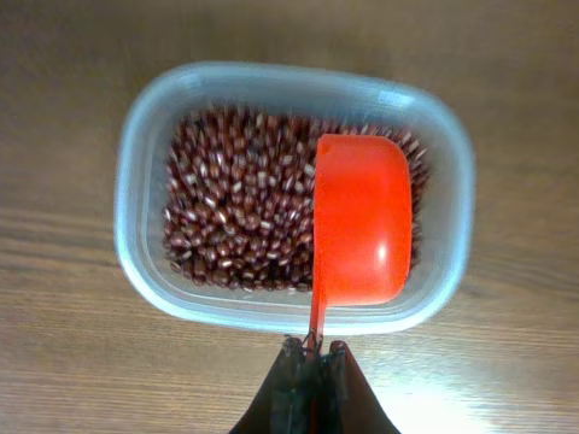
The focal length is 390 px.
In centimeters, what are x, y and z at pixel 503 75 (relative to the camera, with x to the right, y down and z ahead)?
(14.8, -9.8, 25.7)

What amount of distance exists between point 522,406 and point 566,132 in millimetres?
194

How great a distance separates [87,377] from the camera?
25.2 cm

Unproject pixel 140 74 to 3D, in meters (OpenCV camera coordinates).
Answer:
(-0.093, -0.090, 0.253)

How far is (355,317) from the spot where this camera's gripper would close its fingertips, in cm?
9.2

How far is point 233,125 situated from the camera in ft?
0.662

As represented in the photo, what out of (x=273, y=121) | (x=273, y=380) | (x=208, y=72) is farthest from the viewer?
(x=273, y=121)

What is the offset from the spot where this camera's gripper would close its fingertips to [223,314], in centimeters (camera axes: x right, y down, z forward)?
(-3.7, 1.0, 8.7)

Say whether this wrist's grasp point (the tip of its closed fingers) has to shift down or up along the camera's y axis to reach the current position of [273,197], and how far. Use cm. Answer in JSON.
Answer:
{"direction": "up", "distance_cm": 4.5}

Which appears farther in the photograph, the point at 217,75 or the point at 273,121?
the point at 273,121

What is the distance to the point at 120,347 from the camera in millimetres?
252

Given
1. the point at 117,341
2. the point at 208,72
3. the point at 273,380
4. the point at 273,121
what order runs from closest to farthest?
the point at 273,380, the point at 208,72, the point at 273,121, the point at 117,341

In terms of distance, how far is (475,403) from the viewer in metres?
0.255

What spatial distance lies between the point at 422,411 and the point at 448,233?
0.142 meters

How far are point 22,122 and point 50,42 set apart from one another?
52 millimetres

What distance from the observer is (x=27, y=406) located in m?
0.251

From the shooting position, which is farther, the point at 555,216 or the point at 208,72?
the point at 555,216

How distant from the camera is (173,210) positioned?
0.670 feet

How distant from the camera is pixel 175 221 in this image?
204 millimetres

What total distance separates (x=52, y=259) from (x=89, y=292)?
0.030 m

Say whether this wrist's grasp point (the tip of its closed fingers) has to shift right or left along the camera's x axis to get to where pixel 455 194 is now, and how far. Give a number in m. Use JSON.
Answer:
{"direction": "right", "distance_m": 0.072}

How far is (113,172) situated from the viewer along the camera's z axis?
252 mm

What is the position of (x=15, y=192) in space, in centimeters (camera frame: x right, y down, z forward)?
(-16.6, -1.5, 25.1)

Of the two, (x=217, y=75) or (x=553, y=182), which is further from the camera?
(x=553, y=182)

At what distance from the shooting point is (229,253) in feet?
0.666

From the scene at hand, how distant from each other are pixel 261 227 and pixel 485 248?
0.157m

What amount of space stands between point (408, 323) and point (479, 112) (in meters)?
0.161
